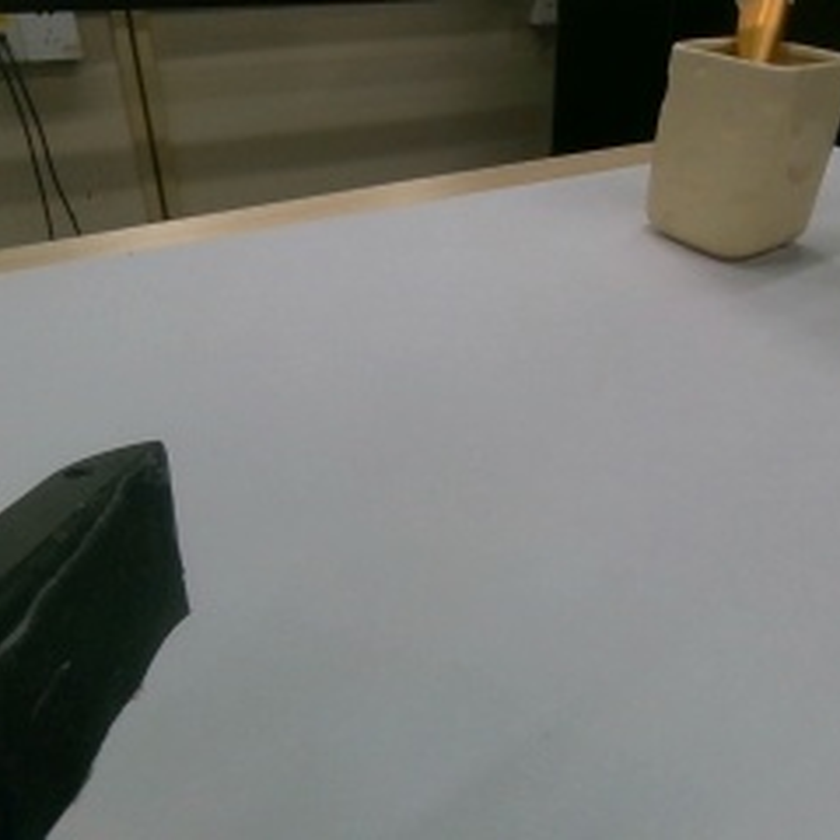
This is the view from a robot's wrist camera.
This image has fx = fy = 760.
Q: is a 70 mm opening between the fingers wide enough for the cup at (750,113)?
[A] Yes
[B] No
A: B
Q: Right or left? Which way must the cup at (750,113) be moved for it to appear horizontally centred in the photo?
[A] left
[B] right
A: A
